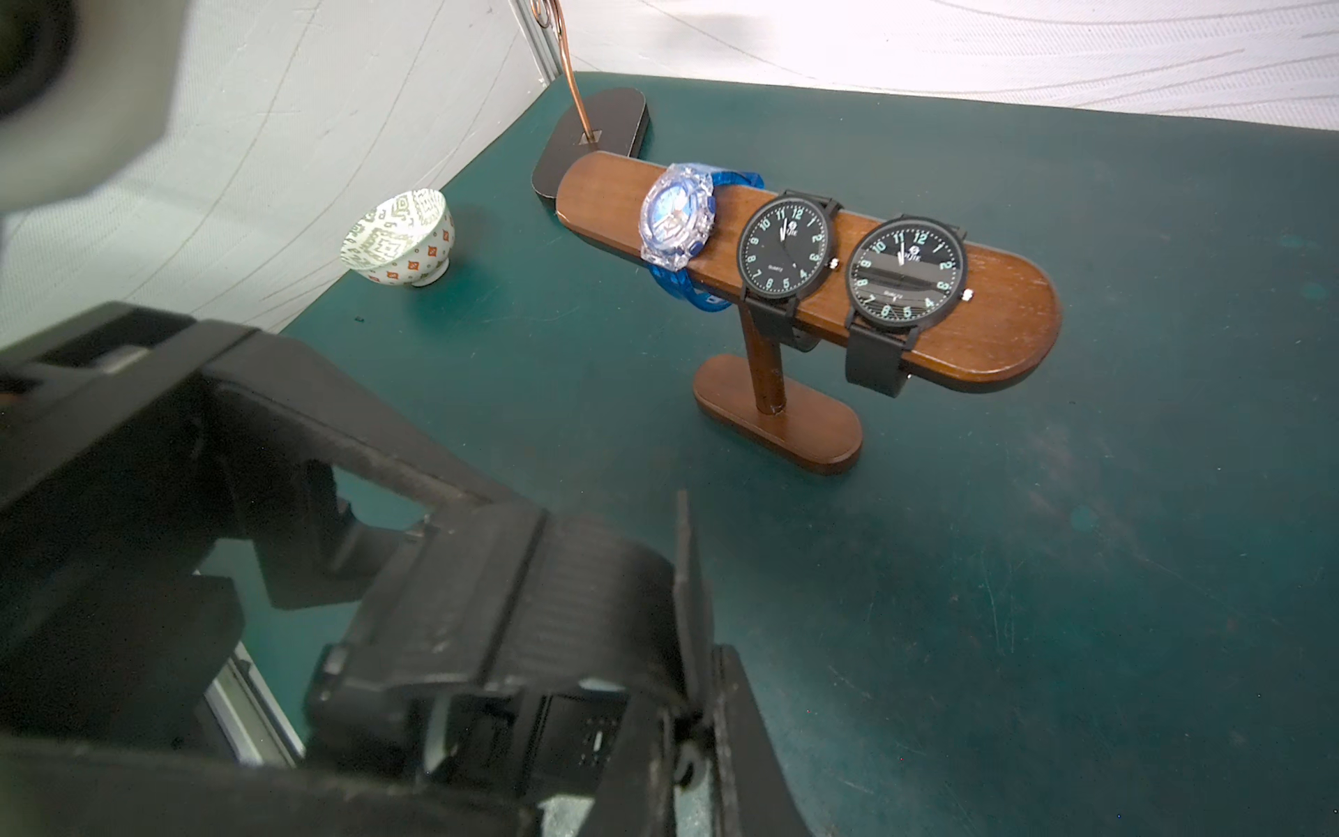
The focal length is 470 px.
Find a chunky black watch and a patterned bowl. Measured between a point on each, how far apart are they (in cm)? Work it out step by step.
Chunky black watch: at (788, 263), depth ≈ 18.6 cm
Patterned bowl: at (402, 263), depth ≈ 46.6 cm
Offset in the image plane ≈ 33.2 cm
Depth offset = 46.6 − 18.6 = 28.0 cm
Distance = √(offset in the image plane² + depth offset²) = √(33.2² + 28.0²) = 43.4 cm
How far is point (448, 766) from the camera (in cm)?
8.4
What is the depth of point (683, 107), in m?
0.61
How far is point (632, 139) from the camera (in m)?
0.55
